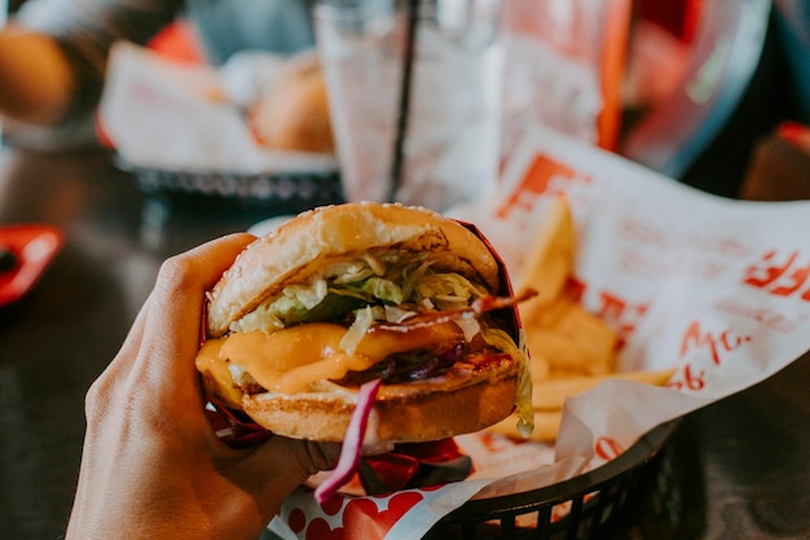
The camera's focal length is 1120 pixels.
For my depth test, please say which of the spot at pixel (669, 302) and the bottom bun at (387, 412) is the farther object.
The spot at pixel (669, 302)

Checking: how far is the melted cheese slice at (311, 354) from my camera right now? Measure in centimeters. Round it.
About 40 cm

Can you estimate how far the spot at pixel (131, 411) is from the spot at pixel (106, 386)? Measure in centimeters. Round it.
About 3 cm

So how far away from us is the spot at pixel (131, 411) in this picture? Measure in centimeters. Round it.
About 40 cm

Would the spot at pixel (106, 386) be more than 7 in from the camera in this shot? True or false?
True

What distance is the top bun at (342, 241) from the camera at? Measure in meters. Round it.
About 0.39 m

